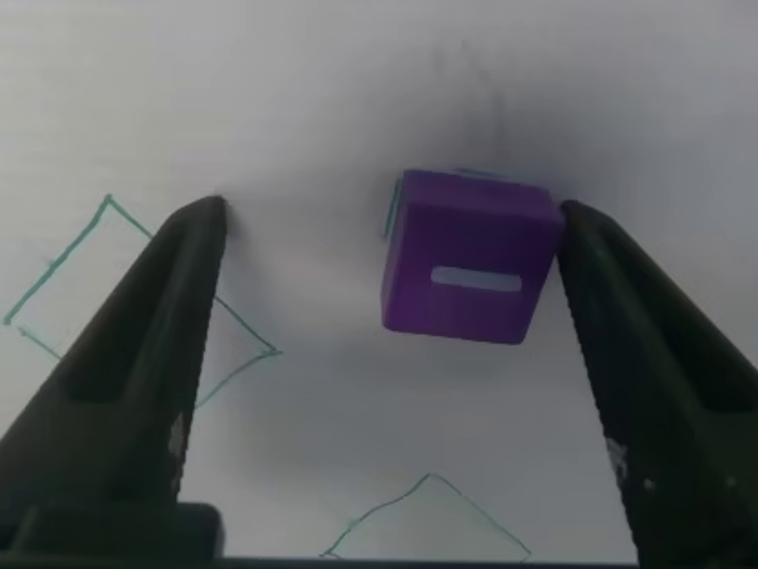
Give me the width of the purple block, please. Measure in cm.
=> It's about 3.0 centimeters across.
Range to the purple block, in cm?
=> The camera is 10.8 centimeters from the purple block.
